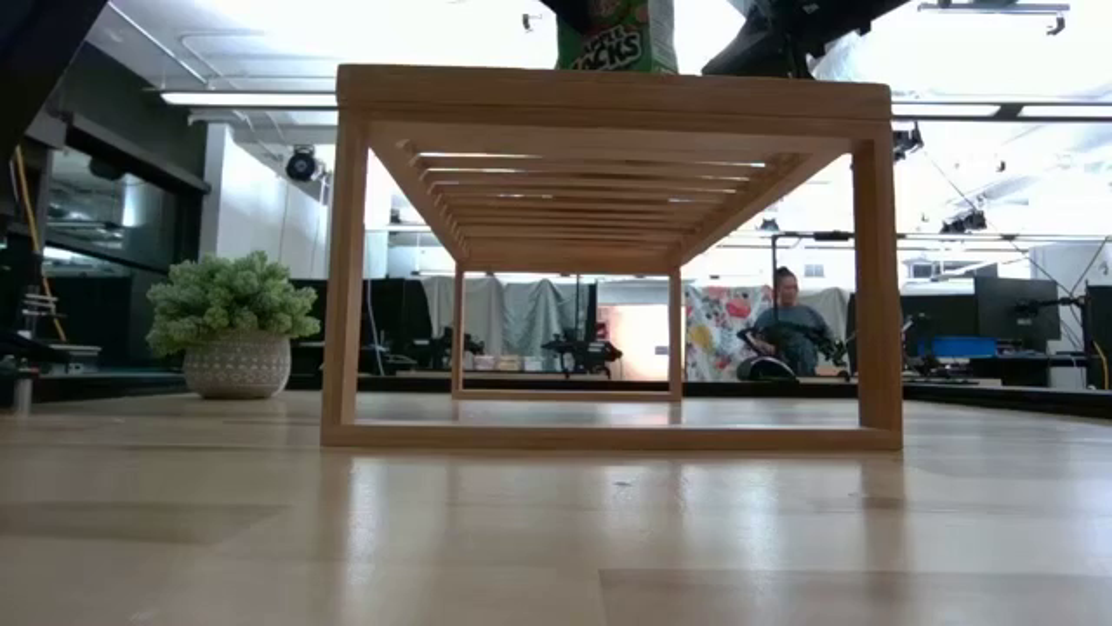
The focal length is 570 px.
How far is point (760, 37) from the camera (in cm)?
51.2
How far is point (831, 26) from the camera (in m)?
0.505
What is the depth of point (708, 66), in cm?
54.9
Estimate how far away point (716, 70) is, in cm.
54.6
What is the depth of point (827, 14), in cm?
49.9
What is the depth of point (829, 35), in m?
0.513
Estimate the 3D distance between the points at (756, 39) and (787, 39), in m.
0.043
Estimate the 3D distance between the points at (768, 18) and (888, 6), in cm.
10.3
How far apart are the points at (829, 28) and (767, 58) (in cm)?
5.5
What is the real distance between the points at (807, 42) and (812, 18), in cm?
4.6
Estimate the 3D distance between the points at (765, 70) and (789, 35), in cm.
3.8
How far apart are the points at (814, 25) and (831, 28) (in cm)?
1.8
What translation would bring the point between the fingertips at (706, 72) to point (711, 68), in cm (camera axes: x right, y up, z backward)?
0.2, -0.1, 1.0
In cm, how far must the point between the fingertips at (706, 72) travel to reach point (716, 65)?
1.5
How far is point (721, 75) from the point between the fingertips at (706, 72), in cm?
1.6
